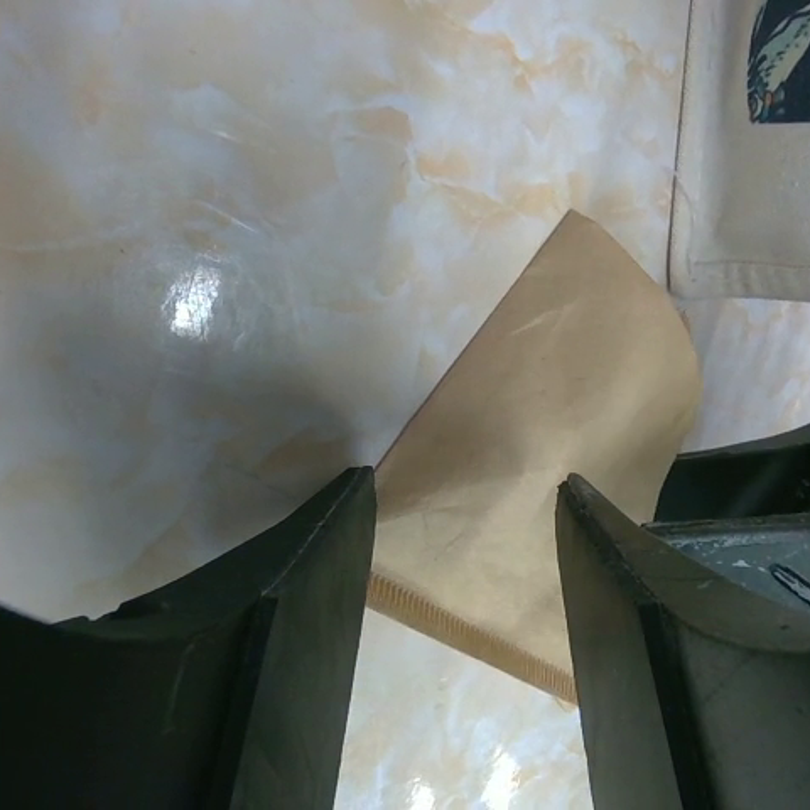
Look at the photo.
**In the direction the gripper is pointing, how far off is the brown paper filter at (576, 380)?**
0.047 meters.

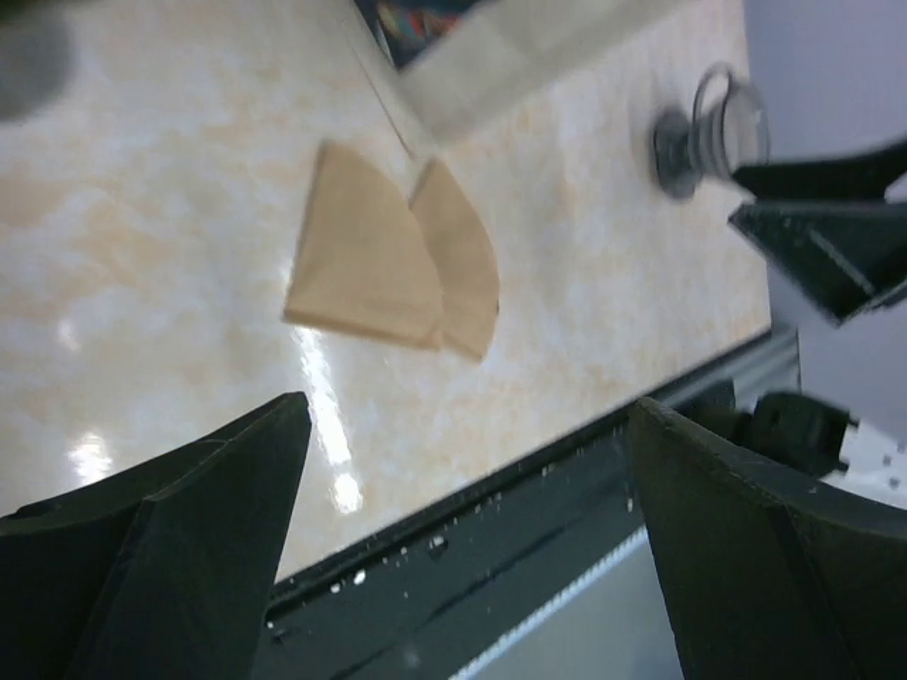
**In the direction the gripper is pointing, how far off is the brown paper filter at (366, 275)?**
0.188 meters.

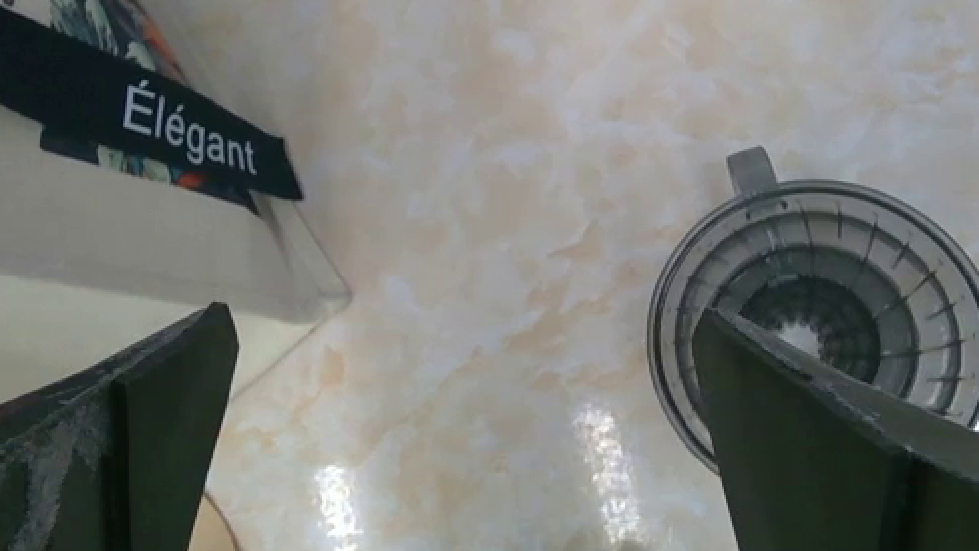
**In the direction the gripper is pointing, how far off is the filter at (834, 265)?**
0.089 meters.

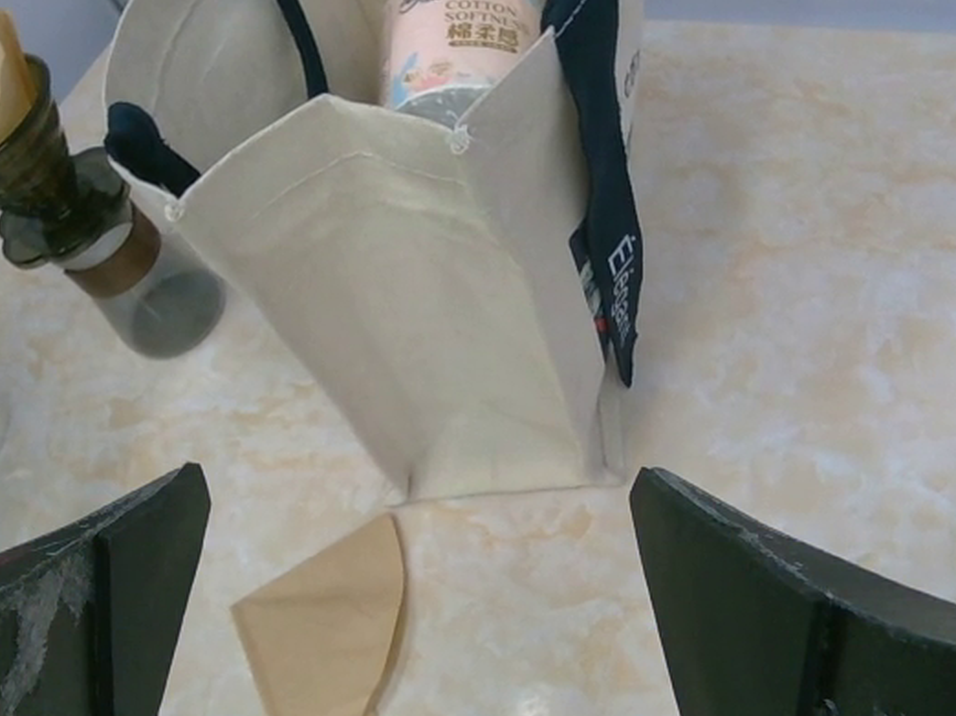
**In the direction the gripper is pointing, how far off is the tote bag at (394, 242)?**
0.162 meters.

